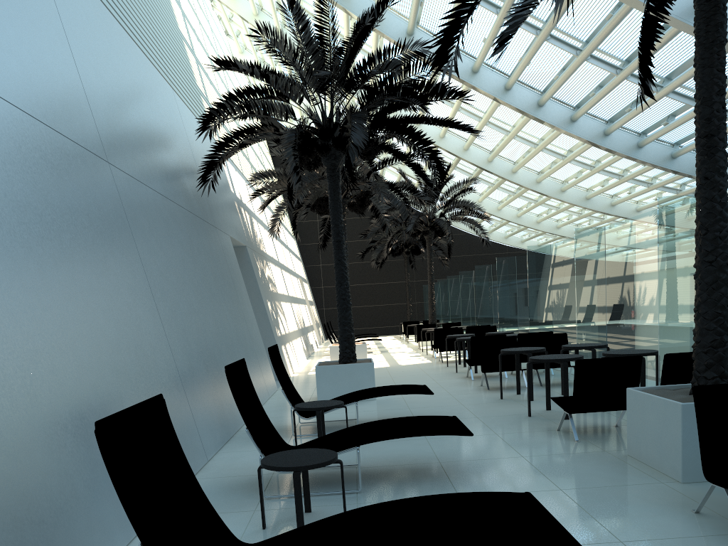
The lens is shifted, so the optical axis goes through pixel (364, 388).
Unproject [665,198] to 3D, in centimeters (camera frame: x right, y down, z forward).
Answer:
(361, -227, 743)

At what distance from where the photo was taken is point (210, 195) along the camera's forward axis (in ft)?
38.4

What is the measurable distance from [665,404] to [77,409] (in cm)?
453

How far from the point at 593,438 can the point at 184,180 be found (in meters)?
7.26

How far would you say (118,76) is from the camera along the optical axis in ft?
25.3

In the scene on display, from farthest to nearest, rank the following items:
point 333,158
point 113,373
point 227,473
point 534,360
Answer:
1. point 333,158
2. point 534,360
3. point 227,473
4. point 113,373

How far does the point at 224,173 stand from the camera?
14383 millimetres

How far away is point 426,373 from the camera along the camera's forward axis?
560 inches

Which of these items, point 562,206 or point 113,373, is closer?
point 113,373

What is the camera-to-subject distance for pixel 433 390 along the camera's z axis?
37.0 feet

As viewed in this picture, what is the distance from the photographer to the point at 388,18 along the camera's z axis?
52.1ft

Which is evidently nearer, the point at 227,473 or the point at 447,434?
the point at 447,434

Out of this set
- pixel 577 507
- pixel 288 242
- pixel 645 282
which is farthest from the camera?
pixel 288 242

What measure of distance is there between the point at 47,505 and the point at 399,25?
16103 millimetres

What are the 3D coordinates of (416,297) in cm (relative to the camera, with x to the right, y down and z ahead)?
(298, -518, 3537)

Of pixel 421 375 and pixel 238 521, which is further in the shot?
pixel 421 375

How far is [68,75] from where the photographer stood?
19.5ft

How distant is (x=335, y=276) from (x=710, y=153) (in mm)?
6670

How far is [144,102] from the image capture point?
868 cm

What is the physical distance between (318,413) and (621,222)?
606 centimetres

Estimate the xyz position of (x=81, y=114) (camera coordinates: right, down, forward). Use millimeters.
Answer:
(-2730, -2649, 5988)

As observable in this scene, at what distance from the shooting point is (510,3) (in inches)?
490

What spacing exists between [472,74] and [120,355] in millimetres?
14254
